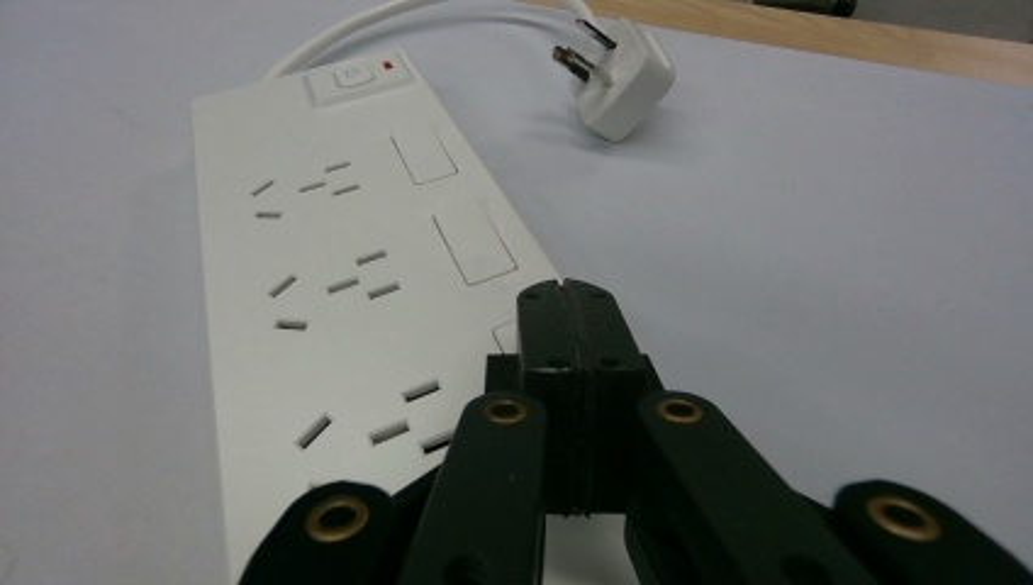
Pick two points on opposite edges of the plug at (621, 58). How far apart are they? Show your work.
True span ≈ 3.5 cm
Opposite edges: (577, 103), (647, 33)
Span in the image = √((647 − 577)² + (103 − 33)²) = 99 px
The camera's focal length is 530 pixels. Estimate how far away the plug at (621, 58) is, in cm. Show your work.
Distance from the camera = focal length × true span / span in the image = 530 × 3.5 / 99 = 18.7 cm
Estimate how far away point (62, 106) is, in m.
0.248
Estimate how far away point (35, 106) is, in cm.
24.8
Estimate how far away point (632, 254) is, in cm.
16.9
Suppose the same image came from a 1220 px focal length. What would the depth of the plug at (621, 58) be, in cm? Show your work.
Distance from the camera = focal length × true span / span in the image = 1220 × 3.5 / 99 = 43.1 cm
